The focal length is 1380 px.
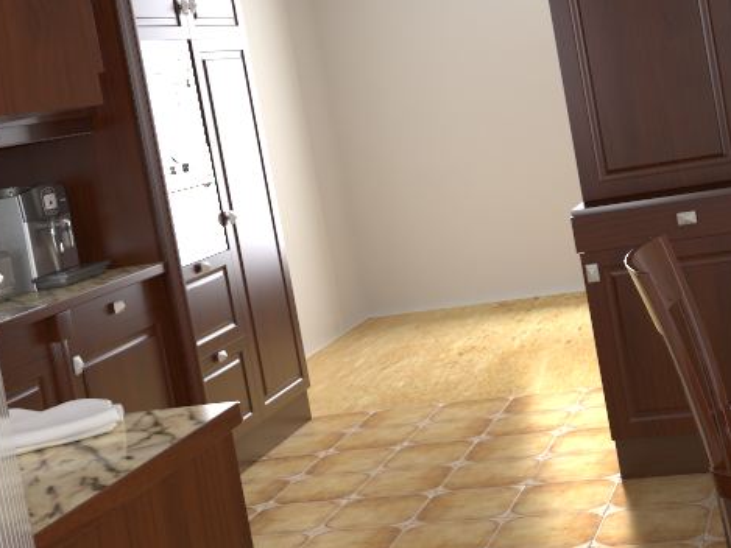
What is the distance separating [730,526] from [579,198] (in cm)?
580

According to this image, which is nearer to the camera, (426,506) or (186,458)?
(186,458)

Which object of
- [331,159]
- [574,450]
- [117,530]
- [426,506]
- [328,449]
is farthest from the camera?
[331,159]

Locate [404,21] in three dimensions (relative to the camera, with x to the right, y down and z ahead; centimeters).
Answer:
(22, -140, 755)

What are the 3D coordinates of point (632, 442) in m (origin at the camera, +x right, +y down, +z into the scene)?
(0.76, 0.48, 3.98)

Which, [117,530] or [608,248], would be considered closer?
[117,530]

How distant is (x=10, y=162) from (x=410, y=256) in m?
3.55

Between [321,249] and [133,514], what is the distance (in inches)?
225

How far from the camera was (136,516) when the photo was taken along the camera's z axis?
168 cm

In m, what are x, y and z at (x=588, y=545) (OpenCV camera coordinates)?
(0.56, 0.68, 3.52)

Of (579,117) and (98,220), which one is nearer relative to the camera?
(579,117)

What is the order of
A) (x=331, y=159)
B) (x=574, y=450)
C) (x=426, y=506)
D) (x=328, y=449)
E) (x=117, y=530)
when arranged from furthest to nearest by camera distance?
1. (x=331, y=159)
2. (x=328, y=449)
3. (x=574, y=450)
4. (x=426, y=506)
5. (x=117, y=530)

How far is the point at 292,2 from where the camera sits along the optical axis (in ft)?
24.4

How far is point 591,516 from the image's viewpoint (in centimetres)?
374

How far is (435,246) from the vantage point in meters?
7.72

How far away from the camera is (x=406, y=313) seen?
7.77m

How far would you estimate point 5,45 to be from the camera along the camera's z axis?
1569 mm

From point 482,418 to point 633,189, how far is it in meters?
1.36

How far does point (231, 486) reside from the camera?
193cm

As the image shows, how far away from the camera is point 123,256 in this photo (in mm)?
4463

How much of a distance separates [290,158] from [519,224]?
1.35 metres

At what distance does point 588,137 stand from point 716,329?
0.66 metres

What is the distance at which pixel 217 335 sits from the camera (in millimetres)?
4777
